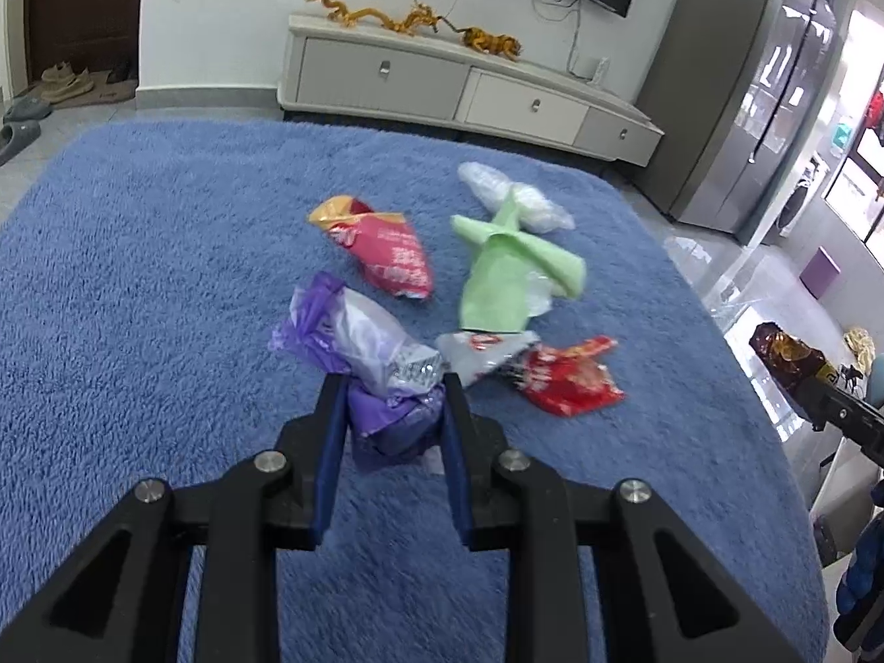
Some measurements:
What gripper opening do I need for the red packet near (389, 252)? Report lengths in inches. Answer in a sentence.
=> The real-world width of the red packet near (389, 252) is close to 1.4 in.
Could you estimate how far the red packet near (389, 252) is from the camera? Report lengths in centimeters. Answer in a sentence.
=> Looking through the camera, the red packet near (389, 252) is about 21.1 cm away.
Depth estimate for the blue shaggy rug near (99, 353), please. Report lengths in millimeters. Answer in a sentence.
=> The camera is separated from the blue shaggy rug near (99, 353) by 155 mm.
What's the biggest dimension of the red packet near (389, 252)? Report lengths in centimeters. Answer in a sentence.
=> Lengthwise, the red packet near (389, 252) comes in at around 7.5 cm.
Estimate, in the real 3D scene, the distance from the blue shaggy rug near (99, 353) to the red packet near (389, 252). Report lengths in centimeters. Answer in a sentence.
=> A straight line from the blue shaggy rug near (99, 353) to the red packet near (389, 252) would be 15.8 cm long.
